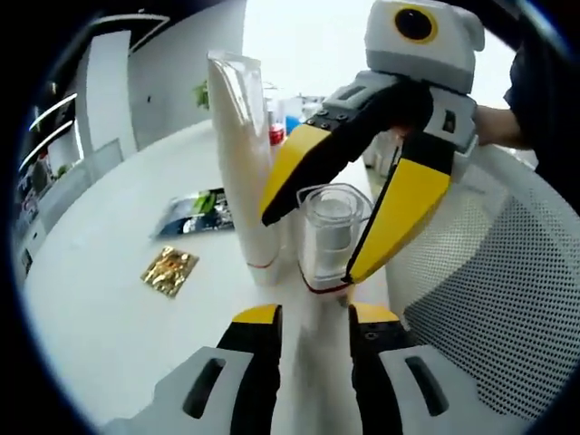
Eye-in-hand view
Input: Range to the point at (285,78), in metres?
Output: 1.739
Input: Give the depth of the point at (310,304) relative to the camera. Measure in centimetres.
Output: 16.4
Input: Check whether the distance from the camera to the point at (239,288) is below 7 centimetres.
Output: No
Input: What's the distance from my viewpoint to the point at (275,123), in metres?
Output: 0.144
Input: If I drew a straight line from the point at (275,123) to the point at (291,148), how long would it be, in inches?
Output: 3.2
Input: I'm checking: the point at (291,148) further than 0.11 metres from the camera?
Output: No
